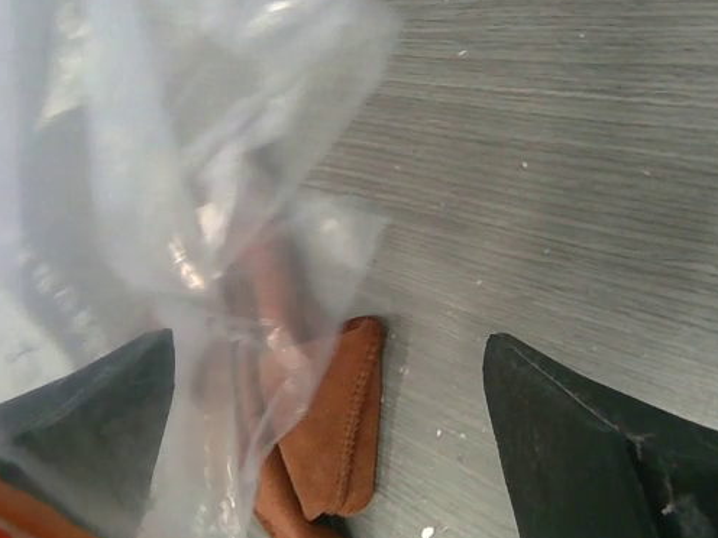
depth reading for point (683,245)	19.8 centimetres
camera-to-point (361,67) distance	27.3 centimetres
distance between point (361,67) and point (537,86)	8.9 centimetres
camera range to point (484,201)	24.3 centimetres
point (346,62) camera distance	27.8 centimetres
nearest pick (point (482,415), point (537,86))	Point (537,86)
